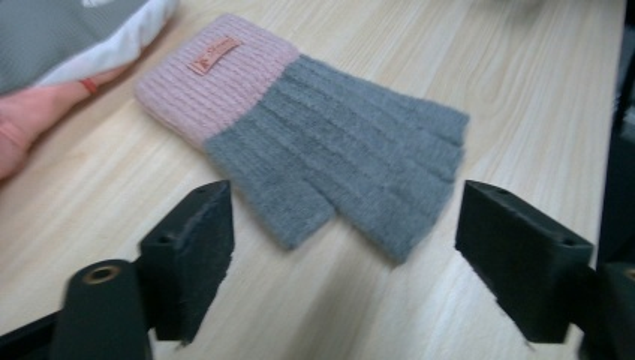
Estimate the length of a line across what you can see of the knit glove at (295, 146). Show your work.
True size: about 16.9 cm
Edge pixels: (141, 80), (441, 208)
Size in pixels = sqrt((441 - 141)^2 + (208 - 80)^2) = 326 px
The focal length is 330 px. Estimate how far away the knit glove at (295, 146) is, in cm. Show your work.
Distance from the camera = focal length * true size / size in pixels = 330 * 16.9 / 326 = 17.1 cm
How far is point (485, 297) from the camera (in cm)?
14.2
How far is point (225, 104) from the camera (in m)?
0.170
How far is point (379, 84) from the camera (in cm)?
19.5
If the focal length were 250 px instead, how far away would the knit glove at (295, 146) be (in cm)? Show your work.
Distance from the camera = focal length * true size / size in pixels = 250 * 16.9 / 326 = 13.0 cm
